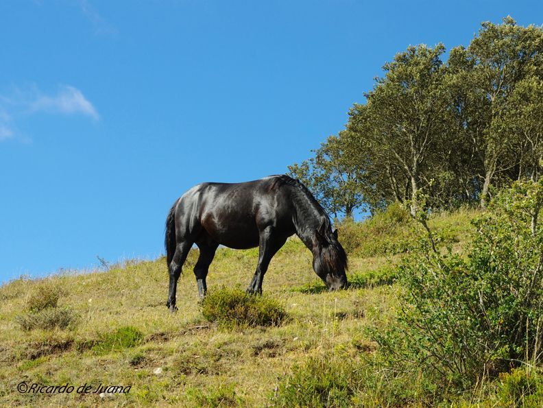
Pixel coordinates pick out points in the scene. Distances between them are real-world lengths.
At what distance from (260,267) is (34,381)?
5.55 meters

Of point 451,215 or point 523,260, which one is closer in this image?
point 523,260

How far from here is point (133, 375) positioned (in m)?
7.78

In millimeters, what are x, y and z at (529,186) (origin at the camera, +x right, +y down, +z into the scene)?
(3106, -214, 6324)

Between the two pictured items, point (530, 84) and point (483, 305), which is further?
point (530, 84)

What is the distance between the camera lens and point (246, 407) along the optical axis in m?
6.29

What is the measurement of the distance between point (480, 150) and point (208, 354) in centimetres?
3477

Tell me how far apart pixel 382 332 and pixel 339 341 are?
1385 millimetres

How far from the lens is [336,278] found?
39.9ft

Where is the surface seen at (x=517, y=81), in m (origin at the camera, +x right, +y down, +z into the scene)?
(16.93, -8.38, 36.09)

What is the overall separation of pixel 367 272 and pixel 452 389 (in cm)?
902

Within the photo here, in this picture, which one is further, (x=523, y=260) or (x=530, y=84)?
(x=530, y=84)

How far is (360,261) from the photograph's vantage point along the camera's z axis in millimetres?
18188

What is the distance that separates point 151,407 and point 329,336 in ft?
10.1

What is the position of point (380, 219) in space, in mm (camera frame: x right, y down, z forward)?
(4675, 645, 22469)

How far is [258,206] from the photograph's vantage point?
506 inches

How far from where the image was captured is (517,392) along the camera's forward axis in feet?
18.4

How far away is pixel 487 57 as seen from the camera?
38.5 metres

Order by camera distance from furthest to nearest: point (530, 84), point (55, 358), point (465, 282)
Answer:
point (530, 84)
point (55, 358)
point (465, 282)

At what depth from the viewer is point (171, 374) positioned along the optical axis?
7.67 meters

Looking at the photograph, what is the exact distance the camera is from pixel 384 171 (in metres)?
41.5

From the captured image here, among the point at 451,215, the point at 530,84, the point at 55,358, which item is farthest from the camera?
the point at 530,84

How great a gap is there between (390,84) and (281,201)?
2633 centimetres
